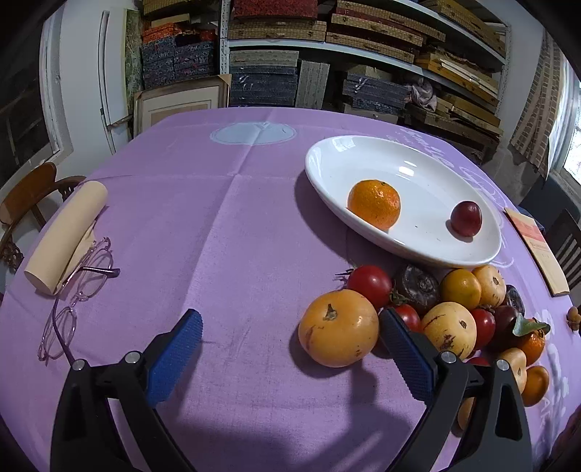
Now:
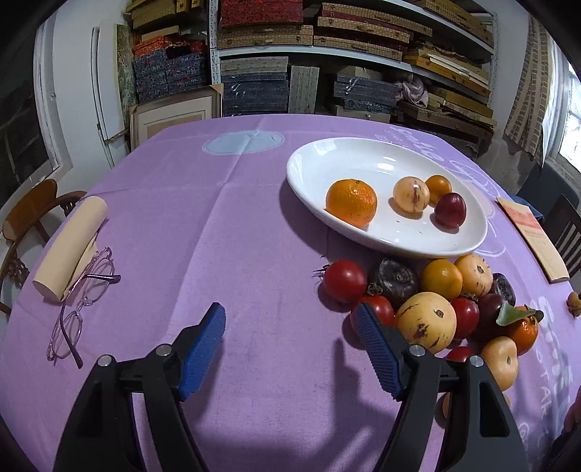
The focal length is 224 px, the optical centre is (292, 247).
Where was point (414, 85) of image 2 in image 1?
[423, 89]
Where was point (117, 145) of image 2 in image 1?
[120, 131]
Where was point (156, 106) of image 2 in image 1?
[162, 94]
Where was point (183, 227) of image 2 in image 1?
[190, 218]
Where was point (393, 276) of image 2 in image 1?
[417, 284]
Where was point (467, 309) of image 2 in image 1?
[485, 320]
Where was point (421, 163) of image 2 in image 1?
[439, 169]
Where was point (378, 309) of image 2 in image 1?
[406, 318]
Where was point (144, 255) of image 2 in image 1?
[147, 248]
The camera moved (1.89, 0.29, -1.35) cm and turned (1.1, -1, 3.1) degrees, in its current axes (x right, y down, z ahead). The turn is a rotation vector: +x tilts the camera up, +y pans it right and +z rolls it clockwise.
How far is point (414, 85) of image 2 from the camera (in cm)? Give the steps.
Match in image 1: (423, 89)
Lens distortion: too large to triangulate
Depth by eye ~ 102.1 cm
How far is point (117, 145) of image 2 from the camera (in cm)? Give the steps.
Match in image 1: (120, 131)
Lens distortion: too large to triangulate
Depth by eye ~ 99.8 cm
